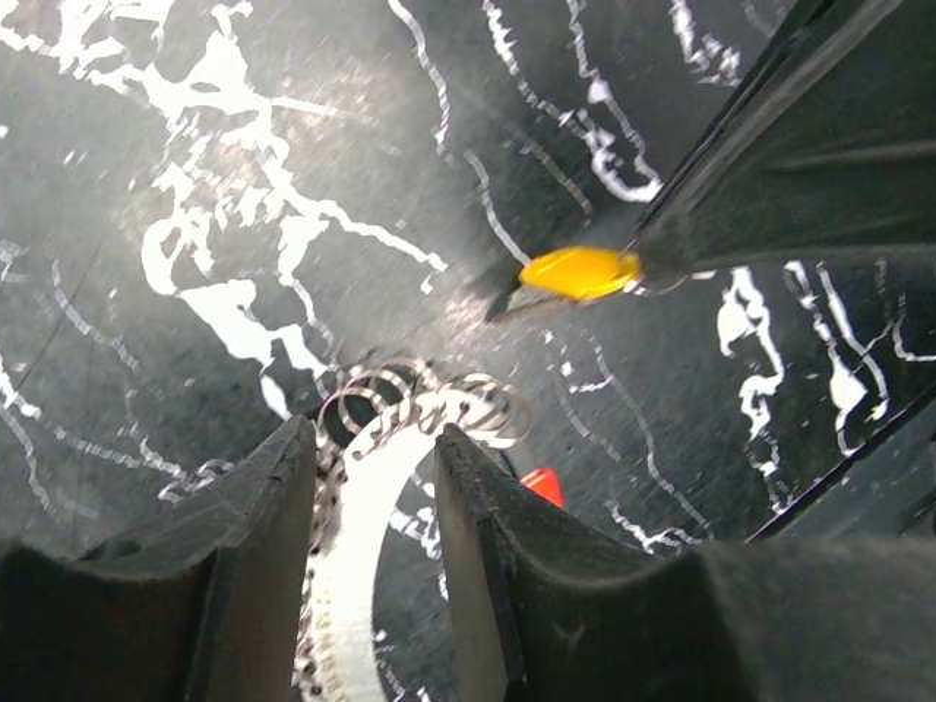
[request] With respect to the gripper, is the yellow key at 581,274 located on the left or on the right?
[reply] right
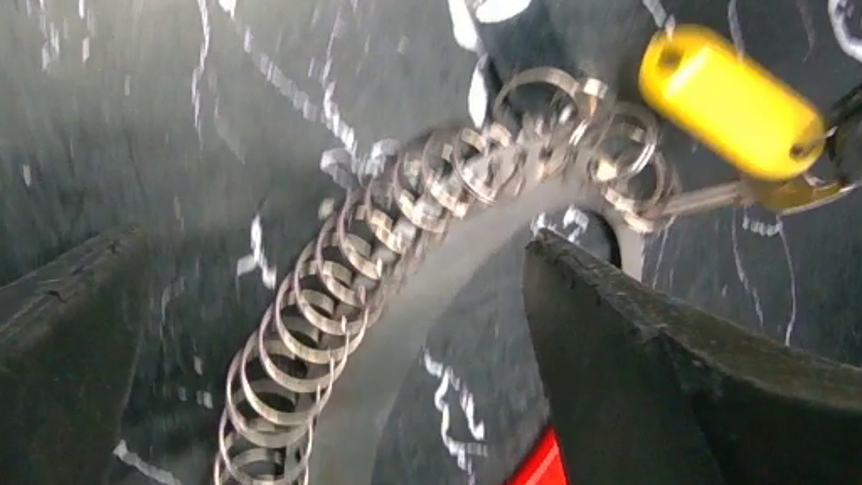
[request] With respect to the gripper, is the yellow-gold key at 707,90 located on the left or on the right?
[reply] right
